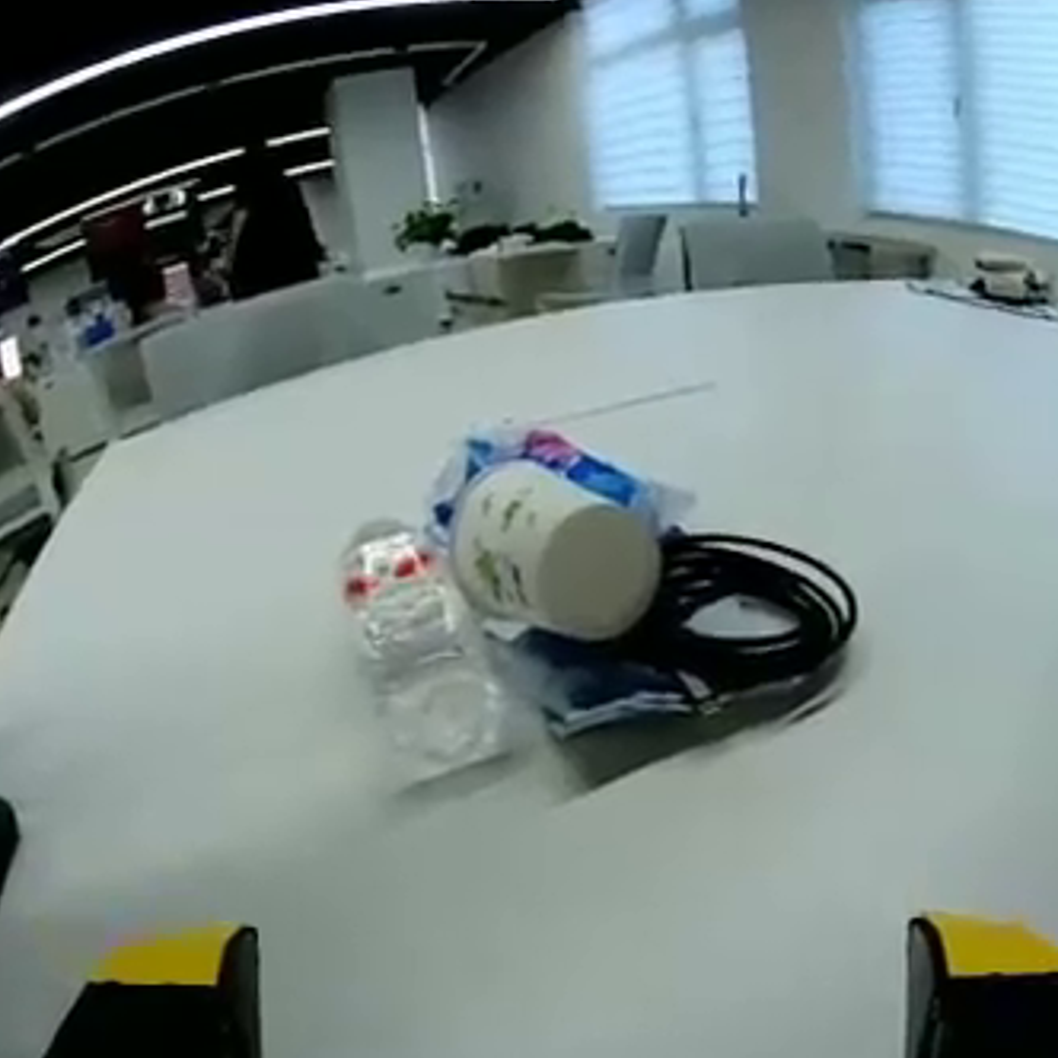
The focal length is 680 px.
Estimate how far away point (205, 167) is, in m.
4.090
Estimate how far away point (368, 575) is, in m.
0.294
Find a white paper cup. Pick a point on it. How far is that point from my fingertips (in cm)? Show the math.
Where the fingertips would meet: at (570, 892), depth ~ 12.4 cm
White paper cup: at (552, 559), depth ~ 24.2 cm
Forward = object depth - fingertip depth = 24.2 - 12.4 = 11.8 cm
Right of the fingertips ~ -0.8 cm
Down from the fingertips ~ -7.7 cm
Total distance = sqrt(forward**2 + right**2 + down**2) = sqrt(11.8**2 + (-0.8)**2 + (-7.7)**2) = 14.1 cm
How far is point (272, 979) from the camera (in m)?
0.192
